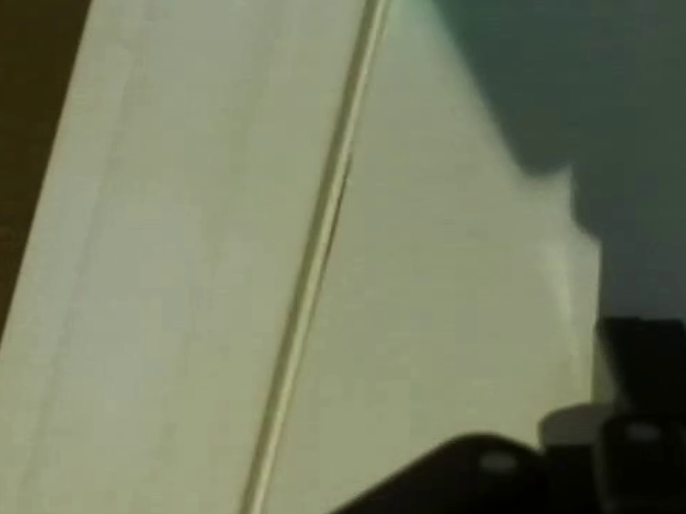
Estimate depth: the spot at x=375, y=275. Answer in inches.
In camera coordinates, the spot at x=375, y=275 has a depth of 8.3 inches.

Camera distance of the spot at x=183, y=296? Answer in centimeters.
Relative to the camera, the spot at x=183, y=296 sits at a depth of 21.9 centimeters.

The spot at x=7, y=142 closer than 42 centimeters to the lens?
Yes.

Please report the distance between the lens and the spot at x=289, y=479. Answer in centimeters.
The spot at x=289, y=479 has a depth from the camera of 21.4 centimeters.

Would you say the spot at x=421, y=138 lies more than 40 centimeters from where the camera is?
No.

